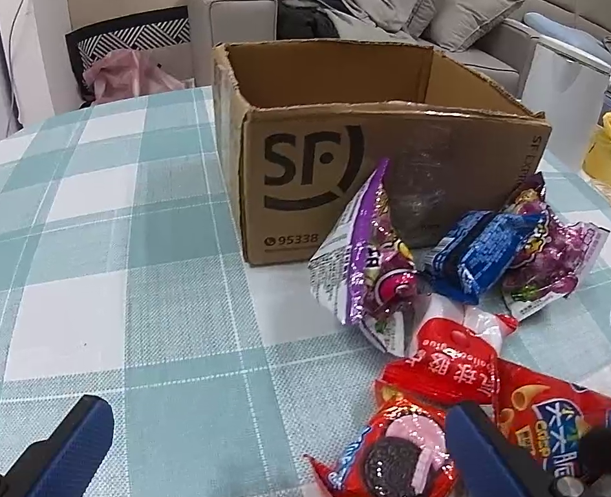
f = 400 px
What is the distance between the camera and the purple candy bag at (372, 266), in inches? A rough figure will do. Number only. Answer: 9
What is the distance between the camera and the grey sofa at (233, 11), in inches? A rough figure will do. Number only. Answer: 47
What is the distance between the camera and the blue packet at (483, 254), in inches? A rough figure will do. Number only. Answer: 10
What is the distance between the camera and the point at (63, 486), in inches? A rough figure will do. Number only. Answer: 3
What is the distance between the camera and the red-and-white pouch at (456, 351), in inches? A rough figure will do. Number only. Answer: 9
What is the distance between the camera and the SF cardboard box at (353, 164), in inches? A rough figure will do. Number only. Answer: 11
